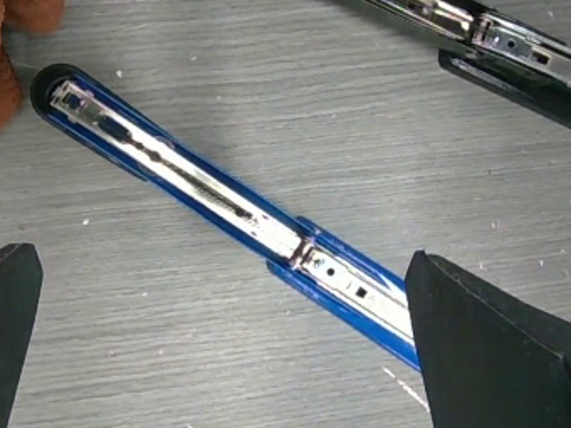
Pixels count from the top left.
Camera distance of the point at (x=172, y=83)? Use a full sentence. The depth of the point at (x=172, y=83) is 31 cm.
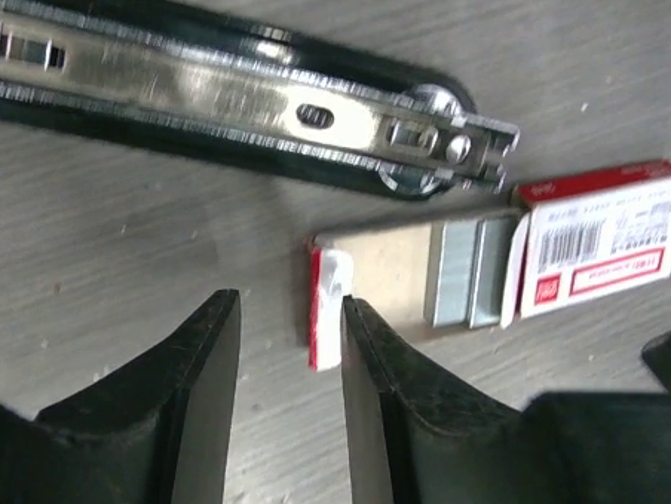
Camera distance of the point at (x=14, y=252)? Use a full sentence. The depth of the point at (x=14, y=252) is 13 cm.
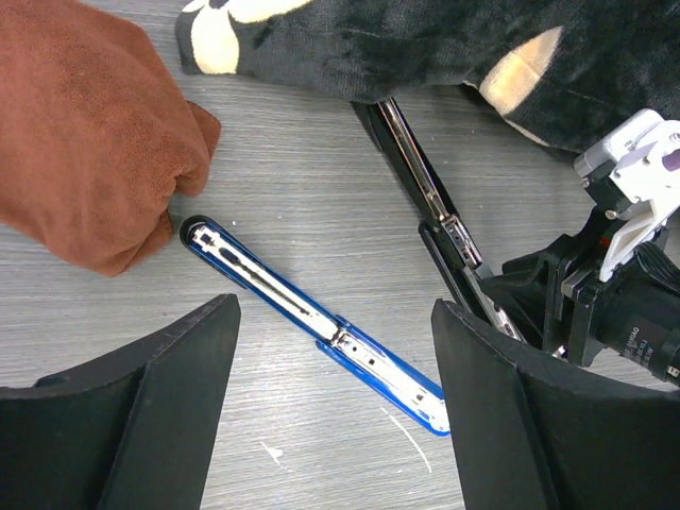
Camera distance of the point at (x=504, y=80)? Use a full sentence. The depth of the point at (x=504, y=80) is 30 cm.
